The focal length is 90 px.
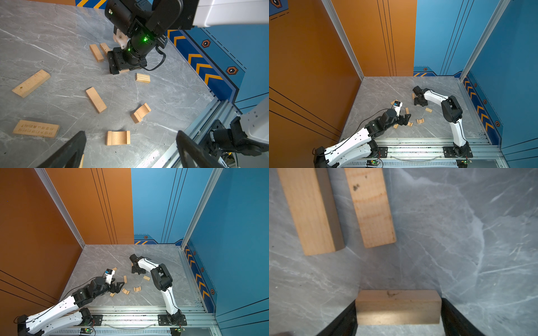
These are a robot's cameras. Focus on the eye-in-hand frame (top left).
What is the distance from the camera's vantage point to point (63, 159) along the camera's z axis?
0.212 feet

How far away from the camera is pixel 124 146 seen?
0.854ft

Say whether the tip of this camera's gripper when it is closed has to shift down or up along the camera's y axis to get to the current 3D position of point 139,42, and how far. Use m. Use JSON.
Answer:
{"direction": "up", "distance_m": 0.134}

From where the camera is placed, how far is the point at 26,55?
0.921 feet

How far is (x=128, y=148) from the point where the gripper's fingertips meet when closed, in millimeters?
207

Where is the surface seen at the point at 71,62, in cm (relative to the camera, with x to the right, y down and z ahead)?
(-20.4, -6.2, 32.1)

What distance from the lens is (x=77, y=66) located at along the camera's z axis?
12.71 inches

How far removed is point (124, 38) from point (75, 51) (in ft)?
0.636

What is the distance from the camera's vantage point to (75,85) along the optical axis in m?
0.290

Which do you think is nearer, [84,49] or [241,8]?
[241,8]

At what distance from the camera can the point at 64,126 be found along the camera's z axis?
23.6cm

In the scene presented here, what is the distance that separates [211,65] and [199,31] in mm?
208

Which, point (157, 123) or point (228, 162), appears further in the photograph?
point (228, 162)

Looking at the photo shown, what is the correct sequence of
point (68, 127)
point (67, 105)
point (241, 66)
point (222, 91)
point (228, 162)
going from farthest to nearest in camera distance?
point (222, 91) > point (241, 66) > point (228, 162) > point (67, 105) > point (68, 127)

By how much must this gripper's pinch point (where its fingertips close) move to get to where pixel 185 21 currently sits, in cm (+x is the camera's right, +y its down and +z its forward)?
(8.4, -13.8, 5.0)

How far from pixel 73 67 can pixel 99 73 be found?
83 millimetres

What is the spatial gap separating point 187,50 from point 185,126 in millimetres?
514

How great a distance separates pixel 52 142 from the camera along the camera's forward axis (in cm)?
21.4

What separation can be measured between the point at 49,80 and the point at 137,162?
1.066ft

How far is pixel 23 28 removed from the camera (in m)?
0.318

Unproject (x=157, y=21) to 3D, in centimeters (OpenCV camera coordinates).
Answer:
(4.2, -9.0, 15.0)

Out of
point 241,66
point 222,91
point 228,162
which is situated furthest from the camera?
point 222,91

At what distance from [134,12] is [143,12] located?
0.020m

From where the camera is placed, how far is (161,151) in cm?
28.9

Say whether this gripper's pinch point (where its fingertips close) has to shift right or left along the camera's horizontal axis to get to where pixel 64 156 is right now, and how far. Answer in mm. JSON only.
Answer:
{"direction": "left", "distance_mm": 46}

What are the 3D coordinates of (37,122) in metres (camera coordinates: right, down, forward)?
(-0.208, 0.085, 0.210)
